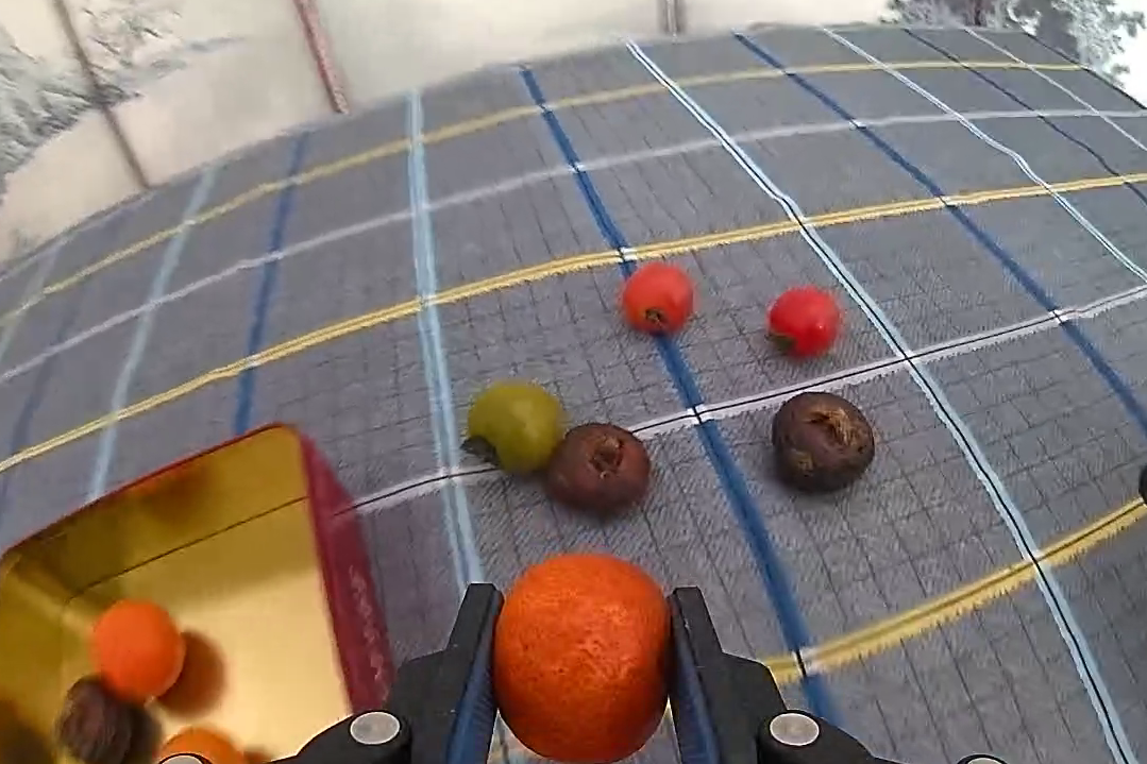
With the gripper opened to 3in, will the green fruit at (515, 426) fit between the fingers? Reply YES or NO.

YES

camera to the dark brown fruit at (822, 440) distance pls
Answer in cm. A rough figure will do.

22cm

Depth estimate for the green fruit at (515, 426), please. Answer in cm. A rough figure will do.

24cm

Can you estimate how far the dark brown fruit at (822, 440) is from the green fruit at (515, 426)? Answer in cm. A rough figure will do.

11cm

